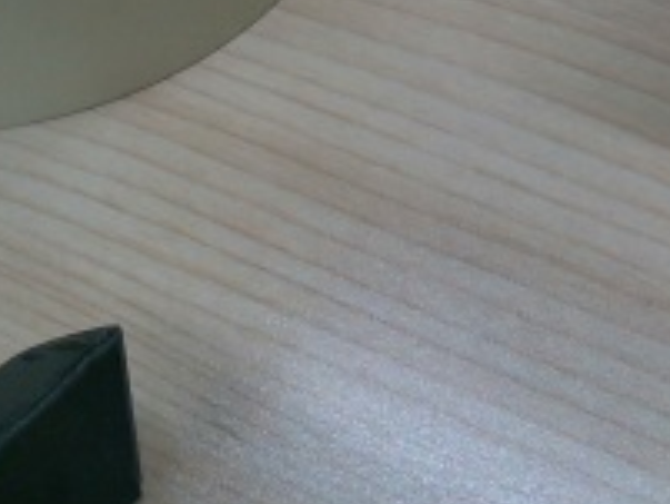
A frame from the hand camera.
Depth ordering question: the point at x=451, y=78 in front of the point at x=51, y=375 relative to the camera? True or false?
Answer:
false
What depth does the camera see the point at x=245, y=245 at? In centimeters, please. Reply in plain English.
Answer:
From where the picture was taken, the point at x=245, y=245 is about 11.8 cm away.
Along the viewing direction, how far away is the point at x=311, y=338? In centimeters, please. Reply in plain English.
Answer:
Relative to the camera, the point at x=311, y=338 sits at a depth of 10.8 cm.
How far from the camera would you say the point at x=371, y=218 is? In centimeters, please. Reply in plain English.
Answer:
From the lens, the point at x=371, y=218 is about 11.8 cm away.
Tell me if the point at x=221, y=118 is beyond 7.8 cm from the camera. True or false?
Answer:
true
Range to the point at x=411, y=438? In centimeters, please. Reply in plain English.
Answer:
Relative to the camera, the point at x=411, y=438 sits at a depth of 9.9 cm.
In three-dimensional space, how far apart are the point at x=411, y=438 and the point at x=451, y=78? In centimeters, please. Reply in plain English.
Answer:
Between the point at x=411, y=438 and the point at x=451, y=78, the distance is 6.6 cm.
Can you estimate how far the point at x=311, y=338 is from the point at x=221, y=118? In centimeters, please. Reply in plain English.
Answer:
The point at x=221, y=118 and the point at x=311, y=338 sit about 4.6 cm from each other.
